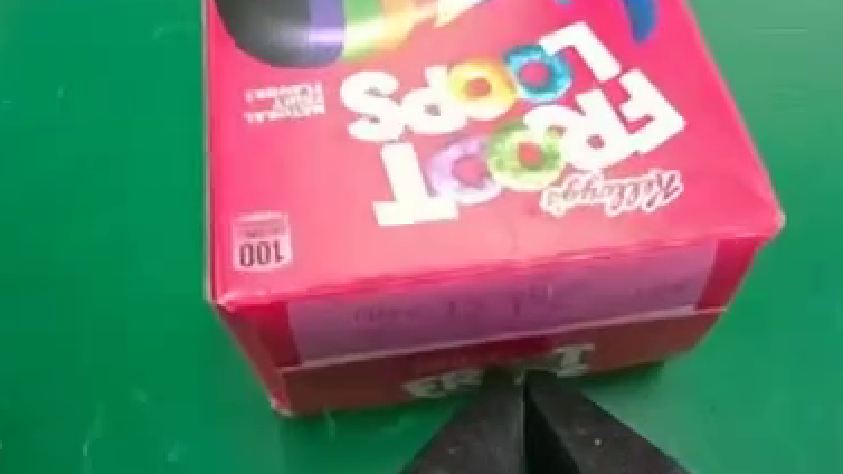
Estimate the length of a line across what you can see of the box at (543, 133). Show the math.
Actual size ≈ 6.8 cm
Opposite edges: (208, 140), (742, 130)
Size in pixels = √((742 − 208)² + (140 − 130)²) = 534 px
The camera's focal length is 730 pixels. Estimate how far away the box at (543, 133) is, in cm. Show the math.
Depth = focal length × actual size / size in pixels = 730 × 6.8 / 534 = 9.3 cm
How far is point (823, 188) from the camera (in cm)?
14.7
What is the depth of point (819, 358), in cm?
12.9
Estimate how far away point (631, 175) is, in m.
0.090
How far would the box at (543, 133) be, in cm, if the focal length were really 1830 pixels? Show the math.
Depth = focal length × actual size / size in pixels = 1830 × 6.8 / 534 = 23.3 cm
